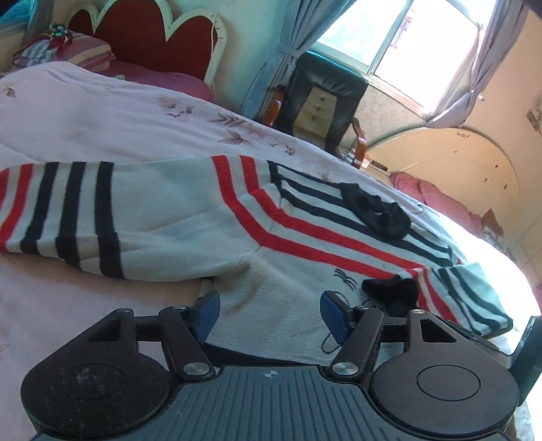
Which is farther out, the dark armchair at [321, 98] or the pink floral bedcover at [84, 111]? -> That's the dark armchair.
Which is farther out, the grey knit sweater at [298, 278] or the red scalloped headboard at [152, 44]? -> That's the red scalloped headboard.
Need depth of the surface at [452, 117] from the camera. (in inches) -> Around 50 in.
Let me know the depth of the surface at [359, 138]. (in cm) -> 127 cm or so.
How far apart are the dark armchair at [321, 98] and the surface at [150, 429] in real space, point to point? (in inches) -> Looks like 62 in.
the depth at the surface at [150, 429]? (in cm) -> Somewhere near 4 cm.
